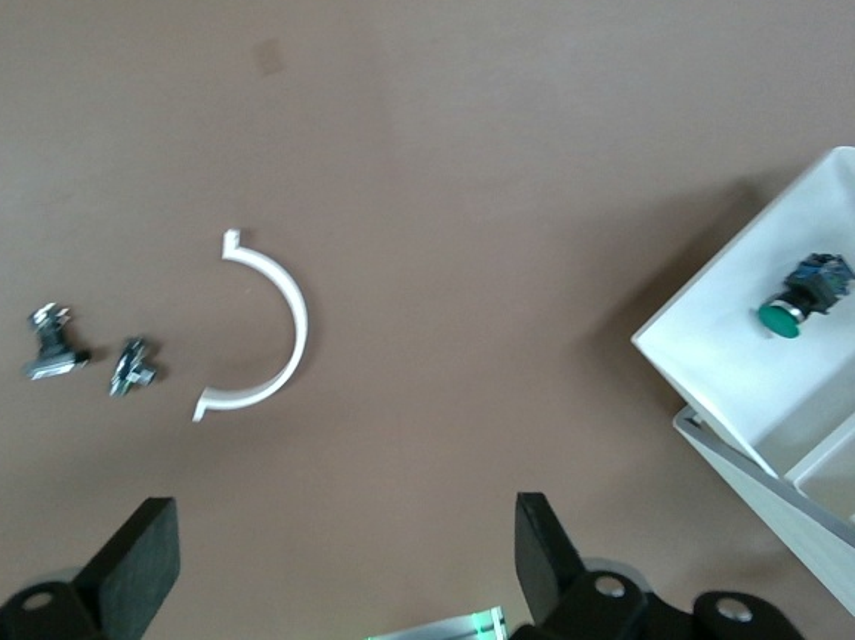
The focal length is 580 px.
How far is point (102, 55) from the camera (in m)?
0.522
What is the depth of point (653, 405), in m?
0.624
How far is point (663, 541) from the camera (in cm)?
65.5
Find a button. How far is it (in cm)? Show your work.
Position in the image: (792, 302)
Edge pixels: (788, 277), (824, 313)
Size in the image = √((824 - 788)² + (313 - 277)²) = 51 px
Real size ≈ 4.4 cm
Depth = focal length × real size / size in the image = 580 × 4.4 / 51 = 50.0 cm
